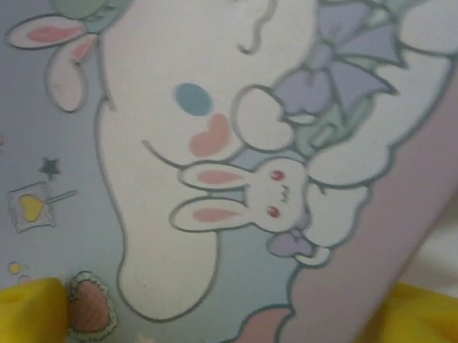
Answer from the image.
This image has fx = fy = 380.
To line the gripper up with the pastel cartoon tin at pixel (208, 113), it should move 0 mm to the right and 48 mm up.
